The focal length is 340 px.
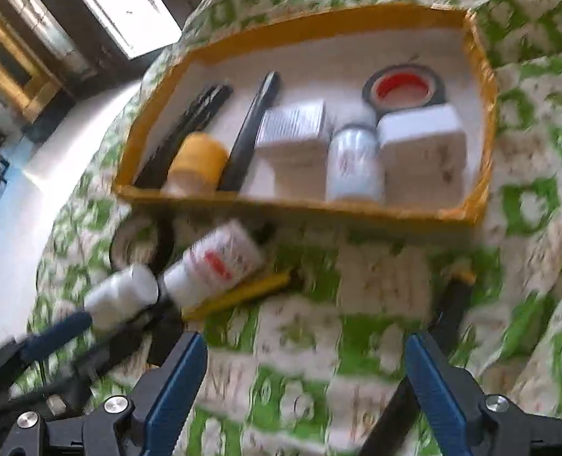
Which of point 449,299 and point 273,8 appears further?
point 273,8

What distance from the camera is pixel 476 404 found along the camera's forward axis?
0.06 meters

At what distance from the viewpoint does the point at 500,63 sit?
0.20 metres

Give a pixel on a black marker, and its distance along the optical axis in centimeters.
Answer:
[395,403], 13.6 centimeters

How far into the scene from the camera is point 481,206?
13.4 cm

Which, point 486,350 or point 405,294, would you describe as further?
point 405,294

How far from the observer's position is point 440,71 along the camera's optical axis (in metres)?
0.22

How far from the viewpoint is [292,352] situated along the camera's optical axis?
177 mm

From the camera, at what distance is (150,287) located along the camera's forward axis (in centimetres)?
22.8

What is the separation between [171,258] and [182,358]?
6.66 inches

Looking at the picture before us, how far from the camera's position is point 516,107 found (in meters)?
0.17

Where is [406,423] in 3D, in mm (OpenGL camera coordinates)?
(59, -93, -131)

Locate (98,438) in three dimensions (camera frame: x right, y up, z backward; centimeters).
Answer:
(-4.3, -4.6, -5.6)

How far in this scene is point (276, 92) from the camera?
0.29 metres

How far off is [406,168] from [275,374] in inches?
5.46

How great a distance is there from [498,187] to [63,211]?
44.4 cm

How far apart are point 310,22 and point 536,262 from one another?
0.26 m
